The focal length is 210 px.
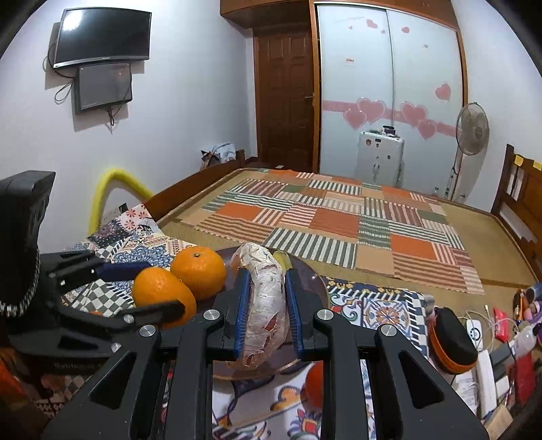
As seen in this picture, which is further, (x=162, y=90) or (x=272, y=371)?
(x=162, y=90)

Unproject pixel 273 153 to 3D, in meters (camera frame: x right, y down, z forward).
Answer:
(0.118, -0.963, 2.731)

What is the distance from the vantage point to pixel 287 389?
5.79 inches

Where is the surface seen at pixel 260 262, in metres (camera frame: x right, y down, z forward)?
(-0.002, 0.022, 0.122)

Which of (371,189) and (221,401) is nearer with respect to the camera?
(221,401)

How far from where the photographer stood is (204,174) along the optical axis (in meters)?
1.054

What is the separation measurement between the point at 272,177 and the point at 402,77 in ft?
5.193

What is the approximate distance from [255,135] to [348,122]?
1399 mm

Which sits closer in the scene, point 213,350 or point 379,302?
point 213,350

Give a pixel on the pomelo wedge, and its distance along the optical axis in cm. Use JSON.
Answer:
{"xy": [266, 305], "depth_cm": 10.1}

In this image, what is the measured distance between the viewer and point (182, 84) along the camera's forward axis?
1.400 metres

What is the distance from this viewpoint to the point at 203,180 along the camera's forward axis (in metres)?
1.054

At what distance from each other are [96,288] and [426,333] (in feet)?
1.496

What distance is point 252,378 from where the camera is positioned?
5.45 inches

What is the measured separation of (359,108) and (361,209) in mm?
1308

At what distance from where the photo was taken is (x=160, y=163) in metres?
1.441

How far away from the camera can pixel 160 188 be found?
149.0 centimetres

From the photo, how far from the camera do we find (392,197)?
0.957 m
